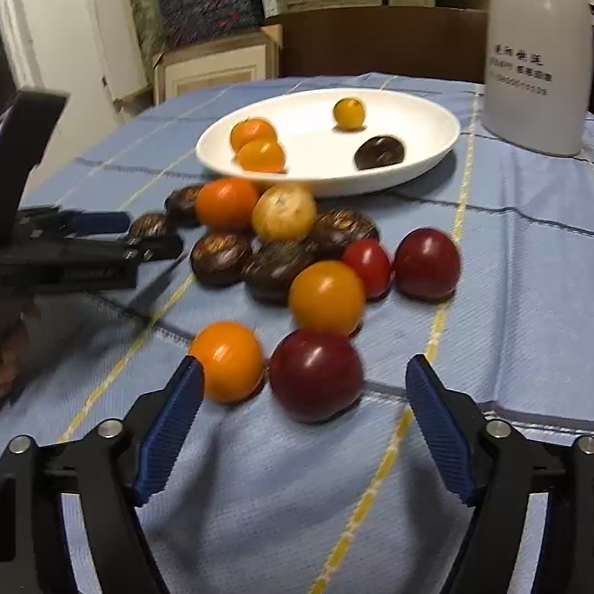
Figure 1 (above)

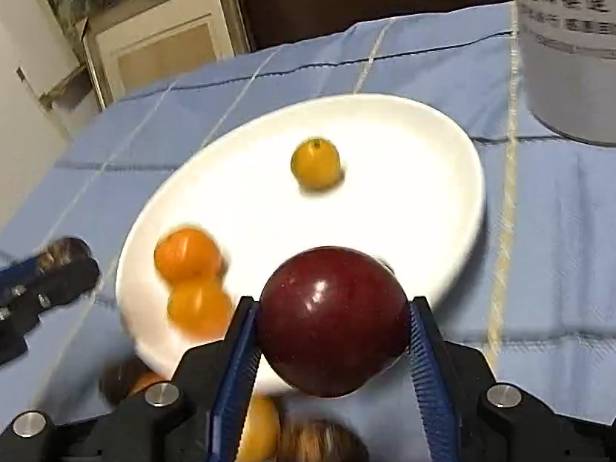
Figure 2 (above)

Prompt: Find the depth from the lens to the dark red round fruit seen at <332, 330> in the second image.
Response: approx. 4.1 inches

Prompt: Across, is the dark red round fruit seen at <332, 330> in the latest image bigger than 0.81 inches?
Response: yes

